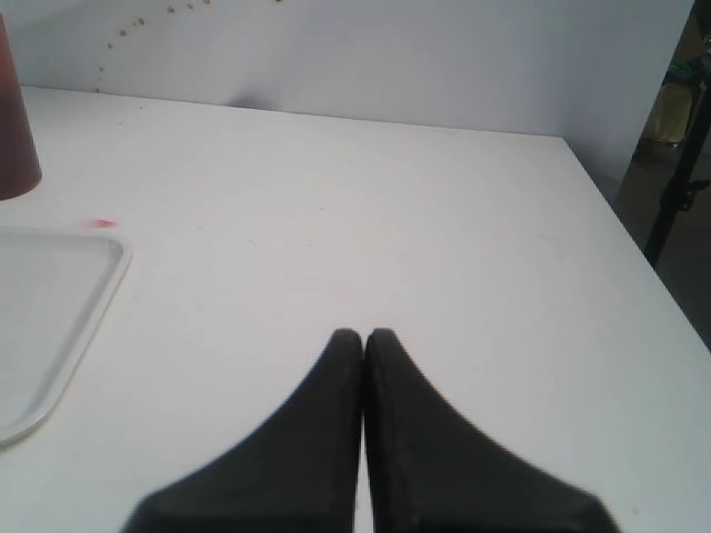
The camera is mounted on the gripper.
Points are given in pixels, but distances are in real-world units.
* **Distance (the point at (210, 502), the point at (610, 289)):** 0.465 m
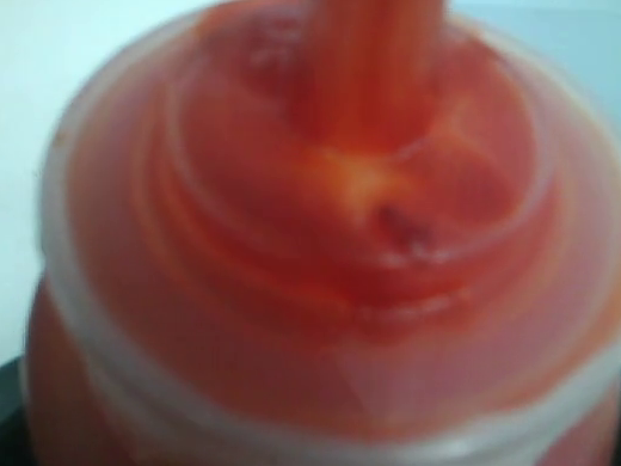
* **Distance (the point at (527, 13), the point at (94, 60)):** 0.267 m
